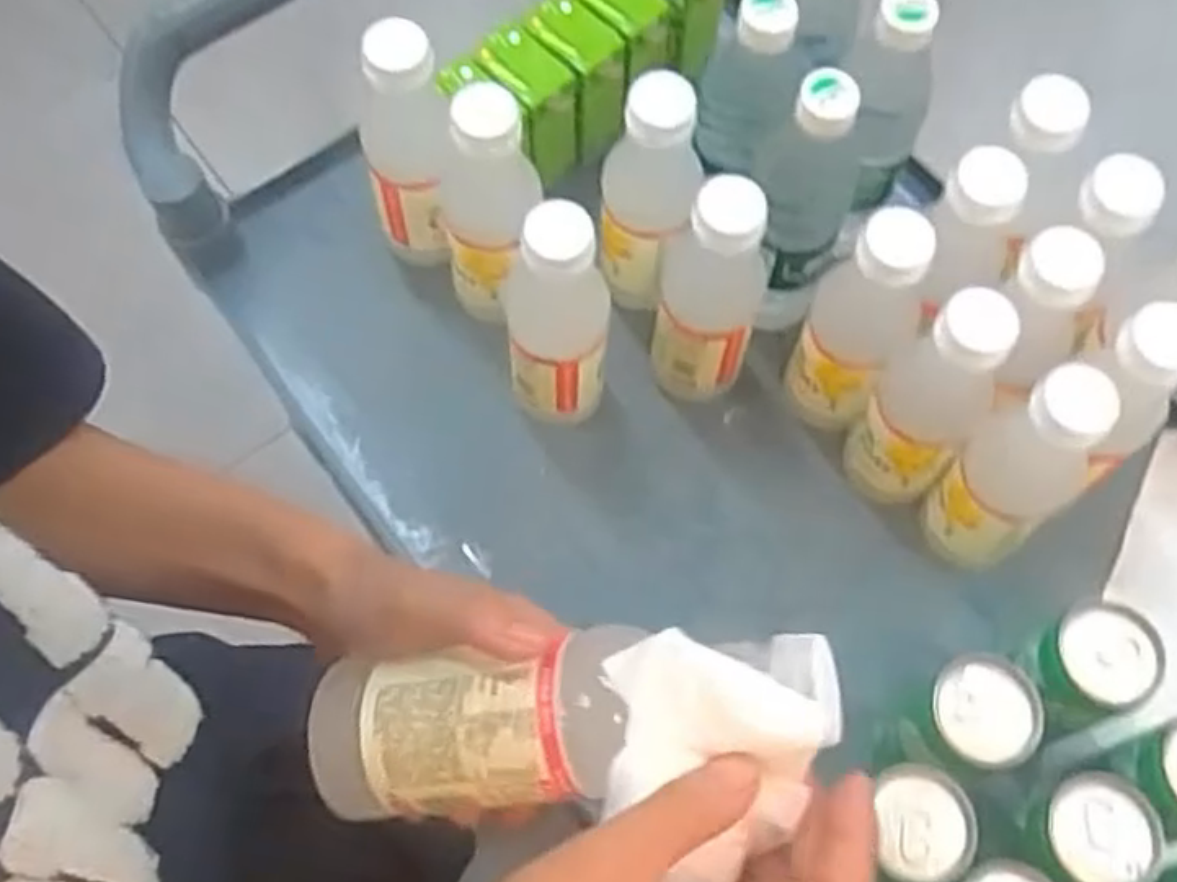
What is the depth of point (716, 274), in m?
0.653
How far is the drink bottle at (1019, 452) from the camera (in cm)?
63.1
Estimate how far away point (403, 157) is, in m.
0.692
